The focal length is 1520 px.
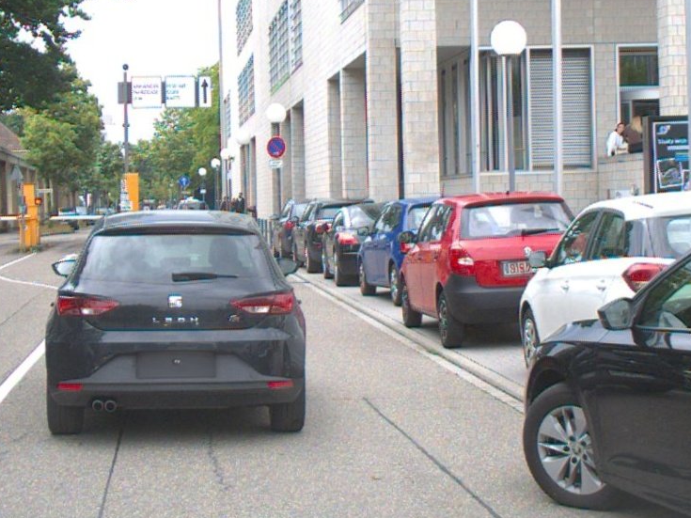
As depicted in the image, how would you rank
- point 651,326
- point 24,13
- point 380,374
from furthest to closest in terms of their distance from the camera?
point 24,13 → point 380,374 → point 651,326

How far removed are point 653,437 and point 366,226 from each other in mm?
16263

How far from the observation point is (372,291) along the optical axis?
23.8 meters

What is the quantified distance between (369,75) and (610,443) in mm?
29822

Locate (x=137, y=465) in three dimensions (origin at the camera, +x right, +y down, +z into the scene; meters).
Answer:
(-1.18, 1.12, 8.60)

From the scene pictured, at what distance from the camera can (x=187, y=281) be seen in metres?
9.25

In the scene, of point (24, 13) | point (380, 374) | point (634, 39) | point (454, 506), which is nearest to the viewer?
point (454, 506)

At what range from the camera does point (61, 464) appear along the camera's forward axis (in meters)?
8.69

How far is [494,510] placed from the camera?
749 centimetres

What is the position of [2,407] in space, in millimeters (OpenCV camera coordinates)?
(-2497, 1029, 10963)

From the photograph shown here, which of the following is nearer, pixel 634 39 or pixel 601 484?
pixel 601 484

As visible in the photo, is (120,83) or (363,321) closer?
(363,321)

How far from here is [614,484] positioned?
766 centimetres

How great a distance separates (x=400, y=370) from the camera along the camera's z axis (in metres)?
13.7

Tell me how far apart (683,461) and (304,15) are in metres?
46.7

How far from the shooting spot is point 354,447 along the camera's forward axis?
30.6ft

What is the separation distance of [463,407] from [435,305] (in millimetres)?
5172

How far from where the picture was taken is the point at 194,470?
8481mm

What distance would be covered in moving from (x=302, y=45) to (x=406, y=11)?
941 inches

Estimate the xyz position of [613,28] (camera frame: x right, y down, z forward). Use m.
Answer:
(6.52, -5.36, 37.37)

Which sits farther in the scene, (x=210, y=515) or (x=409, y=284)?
(x=409, y=284)

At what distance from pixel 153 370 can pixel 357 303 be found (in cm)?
1298

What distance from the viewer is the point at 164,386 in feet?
30.0
